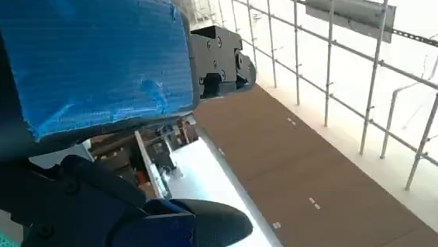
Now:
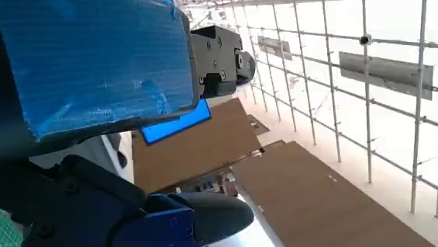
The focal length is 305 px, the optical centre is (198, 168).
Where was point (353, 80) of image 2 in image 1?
[318, 19]
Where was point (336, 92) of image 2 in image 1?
[299, 31]
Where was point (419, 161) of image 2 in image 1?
[372, 105]
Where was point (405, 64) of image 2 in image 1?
[370, 4]
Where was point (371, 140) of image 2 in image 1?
[330, 83]
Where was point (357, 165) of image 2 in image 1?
[315, 109]
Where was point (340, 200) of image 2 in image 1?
[298, 143]
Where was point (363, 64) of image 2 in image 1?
[328, 2]
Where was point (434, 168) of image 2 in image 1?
[385, 112]
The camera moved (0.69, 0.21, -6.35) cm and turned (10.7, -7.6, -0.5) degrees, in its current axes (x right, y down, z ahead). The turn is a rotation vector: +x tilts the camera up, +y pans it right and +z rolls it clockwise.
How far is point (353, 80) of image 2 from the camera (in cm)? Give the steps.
In image 1: (318, 19)
Lens distortion: small
With the camera's turn undone = (318, 19) rotated by (-10.7, 7.6, 0.5) degrees = (358, 79)
Parallax in x = 358 − 353 = 5 px, too small to triangulate
Depth by eye ≈ 306.4 cm
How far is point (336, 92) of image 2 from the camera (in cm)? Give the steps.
In image 1: (299, 31)
Lens distortion: small
With the camera's turn undone = (299, 31) rotated by (-10.7, 7.6, 0.5) degrees = (339, 91)
Parallax in x = 339 − 336 = 3 px, too small to triangulate
Depth by eye ≈ 341.1 cm
